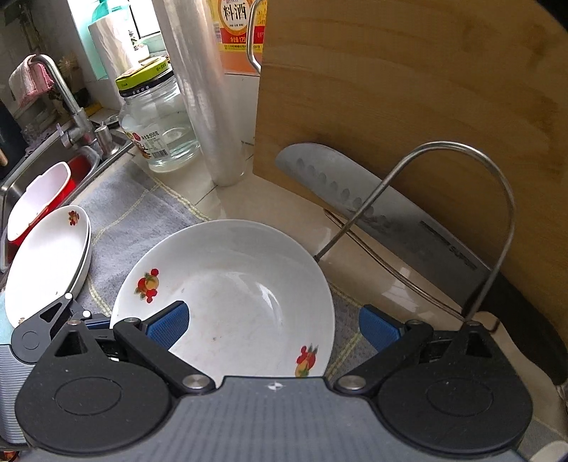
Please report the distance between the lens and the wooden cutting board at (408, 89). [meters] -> About 0.113 m.
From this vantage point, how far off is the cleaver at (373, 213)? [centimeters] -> About 16.3 cm.
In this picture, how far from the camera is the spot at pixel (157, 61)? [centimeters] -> About 24.7 cm.
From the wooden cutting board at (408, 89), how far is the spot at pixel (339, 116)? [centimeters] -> About 4.9 cm.
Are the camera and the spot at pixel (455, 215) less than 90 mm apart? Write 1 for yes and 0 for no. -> 0
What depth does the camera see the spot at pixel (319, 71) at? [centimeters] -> About 14.1 cm.
